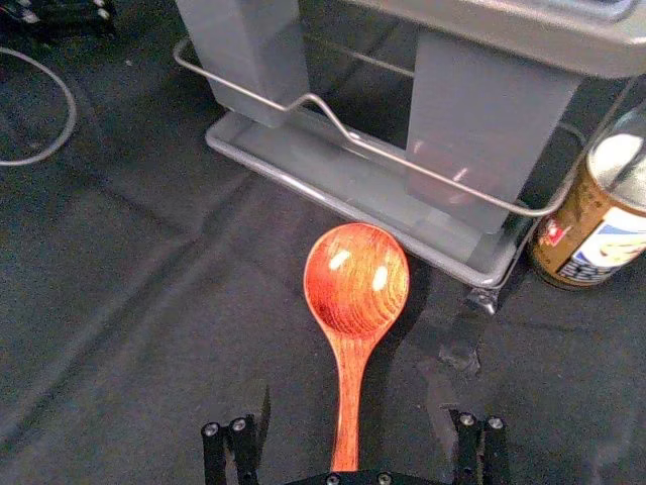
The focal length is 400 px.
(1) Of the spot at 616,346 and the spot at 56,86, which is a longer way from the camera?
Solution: spot at 56,86
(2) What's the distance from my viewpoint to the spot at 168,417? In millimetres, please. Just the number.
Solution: 228
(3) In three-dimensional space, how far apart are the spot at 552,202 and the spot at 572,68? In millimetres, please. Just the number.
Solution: 84
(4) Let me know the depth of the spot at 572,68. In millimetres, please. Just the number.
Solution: 115
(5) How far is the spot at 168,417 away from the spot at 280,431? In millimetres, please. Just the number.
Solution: 66
